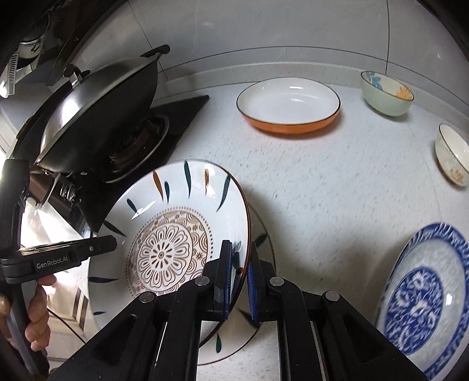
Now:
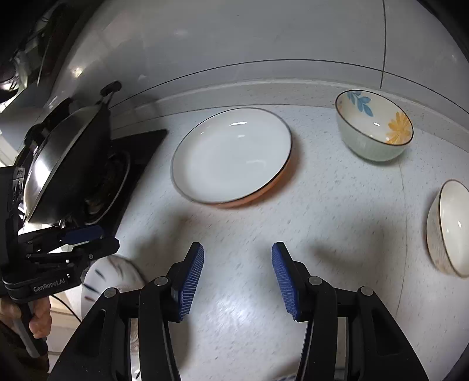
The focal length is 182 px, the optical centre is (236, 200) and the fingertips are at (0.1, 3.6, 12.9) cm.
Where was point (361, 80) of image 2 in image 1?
[372, 67]
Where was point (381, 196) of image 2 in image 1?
[401, 137]
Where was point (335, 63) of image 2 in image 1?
[354, 53]
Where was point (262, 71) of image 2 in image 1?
[299, 55]
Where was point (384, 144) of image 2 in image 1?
[397, 98]
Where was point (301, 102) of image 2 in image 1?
[329, 81]
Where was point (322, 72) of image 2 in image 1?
[345, 59]
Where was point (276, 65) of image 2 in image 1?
[311, 51]
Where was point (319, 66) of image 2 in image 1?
[342, 54]
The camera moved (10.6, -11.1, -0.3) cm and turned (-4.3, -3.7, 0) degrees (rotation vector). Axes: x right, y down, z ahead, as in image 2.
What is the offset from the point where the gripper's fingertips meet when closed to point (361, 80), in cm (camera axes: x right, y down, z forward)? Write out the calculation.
Same point in image 1: (372, 67)
Lens distortion: too large to triangulate
Depth: about 16.4 cm
Right of the camera: about 17.5 cm
Down from the camera: about -16.6 cm
From the fingertips = (right, down, depth) - fingertips = (17.5, -16.6, 16.4) - (0.1, 3.6, 12.9) = (17.4, -20.2, 3.5) cm
If I closed now, would that point be between the fingertips? no
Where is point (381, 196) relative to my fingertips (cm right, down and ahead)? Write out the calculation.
Same point in image 1: (401, 137)
Lens distortion: too large to triangulate
Depth: about 16.6 cm
Right of the camera: about 17.5 cm
Down from the camera: about -0.4 cm
From the fingertips = (right, down, depth) - fingertips = (17.5, -0.4, 16.6) - (0.1, 3.6, 12.9) = (17.4, -4.0, 3.7) cm
If I closed now, would that point be between the fingertips? no
